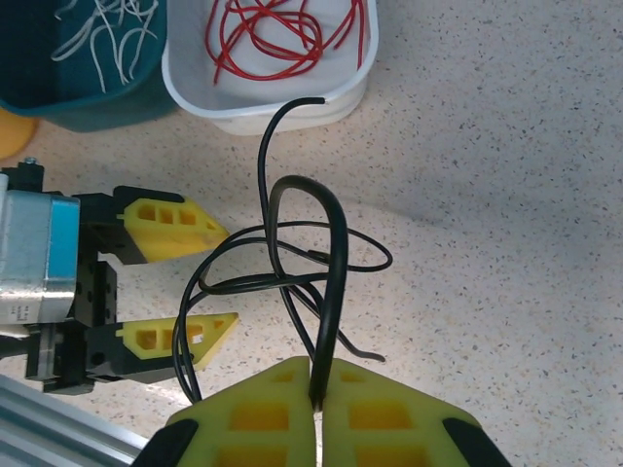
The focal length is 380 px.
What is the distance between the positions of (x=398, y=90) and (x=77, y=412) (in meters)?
0.39

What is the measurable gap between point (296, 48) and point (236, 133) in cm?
9.7

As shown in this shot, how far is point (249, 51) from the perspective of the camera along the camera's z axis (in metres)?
0.35

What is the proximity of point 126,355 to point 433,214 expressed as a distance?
0.23m

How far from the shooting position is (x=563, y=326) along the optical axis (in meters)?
0.27

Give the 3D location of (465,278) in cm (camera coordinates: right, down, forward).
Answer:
(11.7, 3.2, 29.0)

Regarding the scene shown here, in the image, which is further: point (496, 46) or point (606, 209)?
point (496, 46)

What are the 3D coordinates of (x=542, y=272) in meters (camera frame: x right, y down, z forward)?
(0.171, 0.026, 0.282)

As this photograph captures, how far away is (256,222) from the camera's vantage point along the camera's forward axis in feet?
1.06

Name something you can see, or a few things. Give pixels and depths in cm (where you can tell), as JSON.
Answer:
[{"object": "white tray", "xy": [263, 109], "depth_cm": 26.9}, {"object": "white cable", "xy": [97, 29]}, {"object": "red cable", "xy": [282, 34]}]

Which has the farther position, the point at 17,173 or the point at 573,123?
the point at 573,123

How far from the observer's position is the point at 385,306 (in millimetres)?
296

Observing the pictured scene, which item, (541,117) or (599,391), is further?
(541,117)

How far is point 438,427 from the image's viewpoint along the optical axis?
6.0cm

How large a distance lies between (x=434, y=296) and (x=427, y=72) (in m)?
0.19

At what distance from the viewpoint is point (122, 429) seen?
312 millimetres

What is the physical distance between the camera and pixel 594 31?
305mm

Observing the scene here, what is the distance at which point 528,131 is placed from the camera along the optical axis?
0.30 meters
